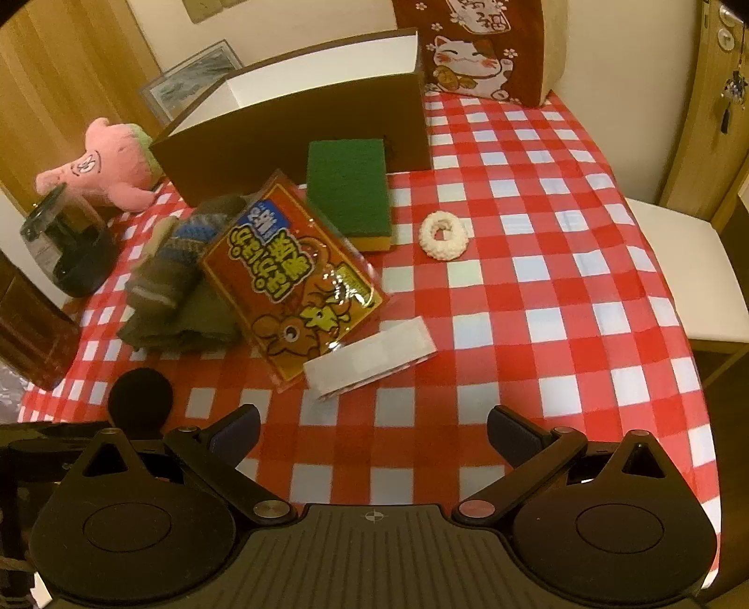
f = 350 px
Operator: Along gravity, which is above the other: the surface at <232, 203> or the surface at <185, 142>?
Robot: The surface at <185, 142>
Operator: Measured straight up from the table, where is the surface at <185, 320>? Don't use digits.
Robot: Three centimetres
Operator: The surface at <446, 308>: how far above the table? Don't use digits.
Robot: Zero centimetres
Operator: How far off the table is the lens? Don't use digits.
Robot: Twenty-two centimetres
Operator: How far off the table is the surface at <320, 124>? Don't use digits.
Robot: Eight centimetres
